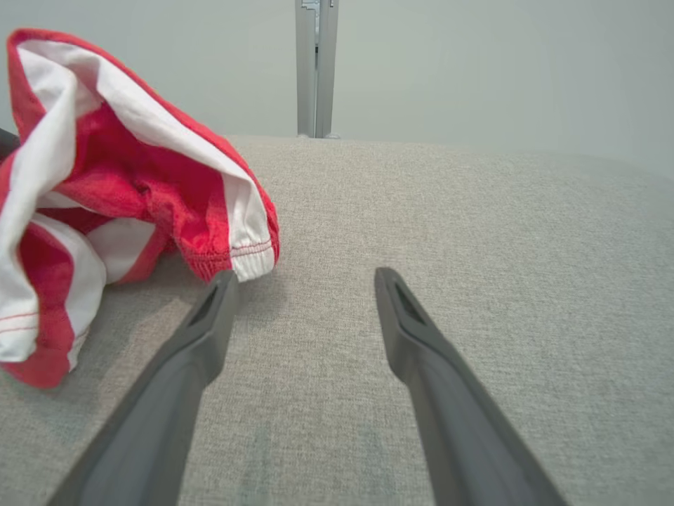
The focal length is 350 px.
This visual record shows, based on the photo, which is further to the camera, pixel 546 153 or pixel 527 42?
pixel 527 42

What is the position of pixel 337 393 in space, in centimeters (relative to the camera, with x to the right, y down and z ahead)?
(0.0, 6.6, 16.4)

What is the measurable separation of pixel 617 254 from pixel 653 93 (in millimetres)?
647

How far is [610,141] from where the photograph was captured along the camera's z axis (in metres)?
0.750

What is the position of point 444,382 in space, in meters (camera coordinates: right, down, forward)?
(0.022, 0.027, 0.075)

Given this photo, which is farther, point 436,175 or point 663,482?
point 436,175

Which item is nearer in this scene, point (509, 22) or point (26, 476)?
point (26, 476)

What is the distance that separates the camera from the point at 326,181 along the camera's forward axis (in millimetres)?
307

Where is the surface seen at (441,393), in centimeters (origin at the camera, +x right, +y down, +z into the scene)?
(2.1, 2.9, 7.3)

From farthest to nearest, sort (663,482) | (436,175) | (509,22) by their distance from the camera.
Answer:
(509,22) → (436,175) → (663,482)

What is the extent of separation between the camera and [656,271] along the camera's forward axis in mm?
256

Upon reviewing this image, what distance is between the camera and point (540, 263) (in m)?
0.248

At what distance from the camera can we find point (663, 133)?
2.434ft

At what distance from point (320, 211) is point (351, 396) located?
0.146m

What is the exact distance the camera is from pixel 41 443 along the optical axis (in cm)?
13.3

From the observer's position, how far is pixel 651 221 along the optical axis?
306 mm

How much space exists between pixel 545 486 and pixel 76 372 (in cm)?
19.2

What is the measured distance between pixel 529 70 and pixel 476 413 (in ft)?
2.510

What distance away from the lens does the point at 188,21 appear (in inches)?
22.77

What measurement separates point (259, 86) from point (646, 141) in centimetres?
78.8

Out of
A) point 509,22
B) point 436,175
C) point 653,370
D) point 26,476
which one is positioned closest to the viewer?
point 26,476

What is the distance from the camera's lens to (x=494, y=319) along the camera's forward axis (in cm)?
20.7

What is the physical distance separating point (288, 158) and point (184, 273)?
177mm
